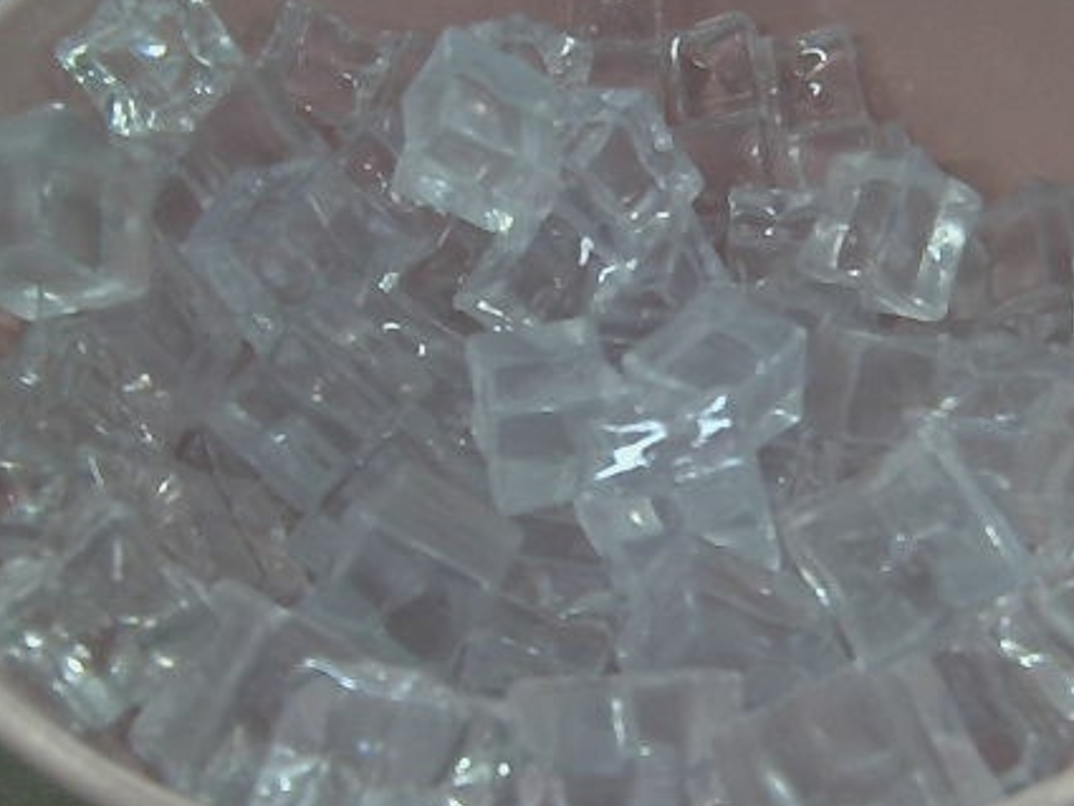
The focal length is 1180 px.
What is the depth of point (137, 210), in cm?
17.9
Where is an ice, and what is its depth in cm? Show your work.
Location: (44, 236)
Endpoints: (33, 320), (60, 107)
Size in the image = √((60 − 33)² + (320 − 107)²) = 215 px
True size ≈ 3.2 cm
Distance = focal length × true size ÷ size in the image = 1180 × 3.2 ÷ 215 = 17.6 cm
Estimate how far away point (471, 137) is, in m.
0.20
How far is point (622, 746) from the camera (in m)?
0.13
